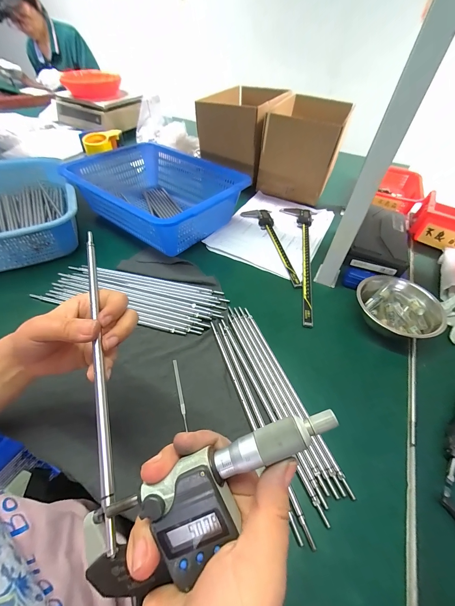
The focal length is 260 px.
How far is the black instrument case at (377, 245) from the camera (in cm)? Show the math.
Edges: (393, 211), (375, 272)
Real size ≈ 12.5 cm
Size in pixels = √((393 − 375)² + (272 − 211)²) = 64 px
Depth = focal length × real size / size in pixels = 260 × 12.5 / 64 = 50.8 cm
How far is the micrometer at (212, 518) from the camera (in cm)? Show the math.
Edges: (90, 583), (338, 424)
Real size ≈ 15.8 cm
Size in pixels = √((338 − 90)² + (583 − 424)²) = 295 px
Depth = focal length × real size / size in pixels = 260 × 15.8 / 295 = 13.9 cm
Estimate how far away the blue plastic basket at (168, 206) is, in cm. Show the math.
Edges: (64, 163), (225, 224)
Real size ≈ 40.2 cm
Size in pixels = √((225 − 64)² + (224 − 163)²) = 172 px
Depth = focal length × real size / size in pixels = 260 × 40.2 / 172 = 60.8 cm
